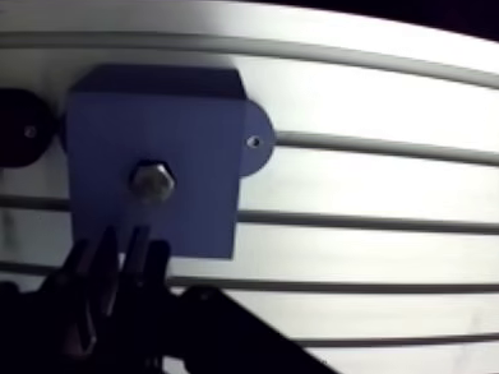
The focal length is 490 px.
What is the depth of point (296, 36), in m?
0.247
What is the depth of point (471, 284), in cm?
32.3
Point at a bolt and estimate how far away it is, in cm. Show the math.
Location: (151, 183)
Edges: (129, 183), (175, 183)
Size in the image = 175 - 129 = 46 px
Real size ≈ 1.9 cm
Depth = focal length · real size / size in the image = 490 · 1.9 / 46 = 20.2 cm
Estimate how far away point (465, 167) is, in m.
0.278
